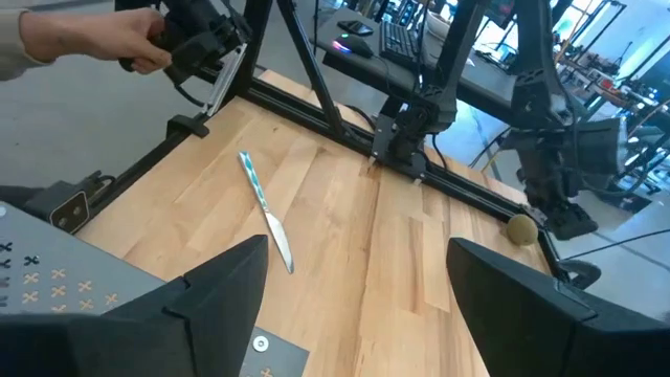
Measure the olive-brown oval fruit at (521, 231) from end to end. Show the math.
Physical size ≈ 6.7 cm
Opposite edges: (521, 214), (521, 245)
Size in pixels = 245 − 214 = 31 px
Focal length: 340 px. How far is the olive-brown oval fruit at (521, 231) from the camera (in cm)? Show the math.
Distance = focal length × physical size / size in pixels = 340 × 6.7 / 31 = 73.5 cm
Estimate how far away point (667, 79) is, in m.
3.47
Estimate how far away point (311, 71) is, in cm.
64.9
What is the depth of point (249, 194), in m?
0.51
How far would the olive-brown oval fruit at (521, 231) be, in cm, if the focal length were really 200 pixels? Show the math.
Distance = focal length × physical size / size in pixels = 200 × 6.7 / 31 = 43.2 cm
